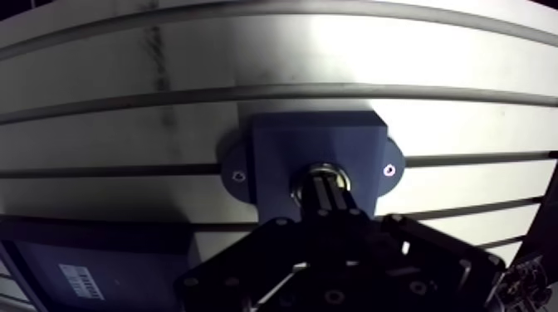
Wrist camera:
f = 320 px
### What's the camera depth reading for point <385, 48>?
It's roughly 16.8 centimetres from the lens.

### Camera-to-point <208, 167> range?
The camera is 21.3 centimetres from point <208, 167>.

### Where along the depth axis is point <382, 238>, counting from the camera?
The camera is 10.8 centimetres from point <382, 238>.

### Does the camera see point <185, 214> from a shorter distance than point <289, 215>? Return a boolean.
False

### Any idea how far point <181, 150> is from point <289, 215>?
About 7.9 centimetres.

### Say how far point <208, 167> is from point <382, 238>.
~13.4 centimetres

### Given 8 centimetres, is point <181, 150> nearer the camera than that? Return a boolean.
False

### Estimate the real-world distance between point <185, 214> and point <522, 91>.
That's roughly 26.9 centimetres.

